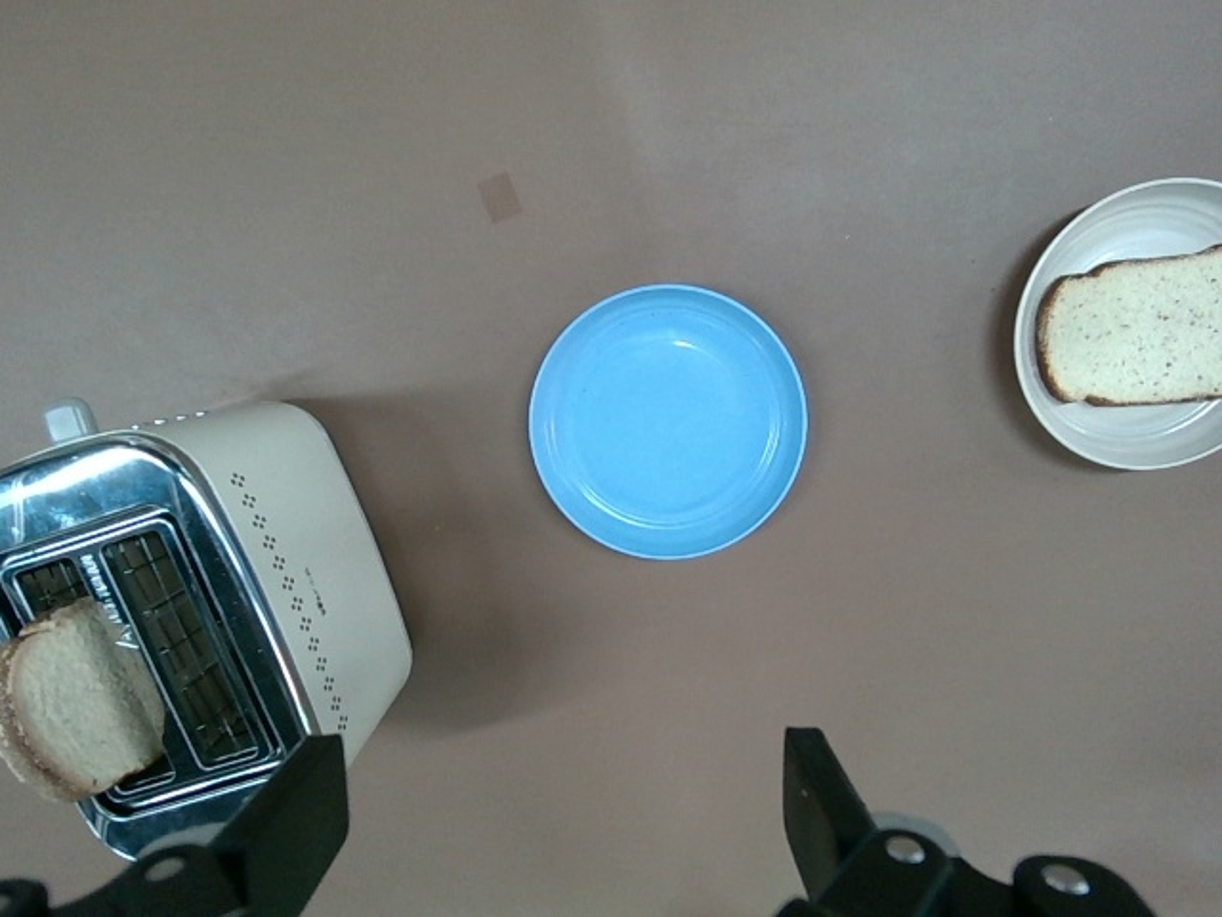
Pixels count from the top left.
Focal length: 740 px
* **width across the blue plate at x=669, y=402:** 199 mm
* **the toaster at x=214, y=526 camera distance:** 390 mm
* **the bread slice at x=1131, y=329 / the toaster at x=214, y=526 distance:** 599 mm
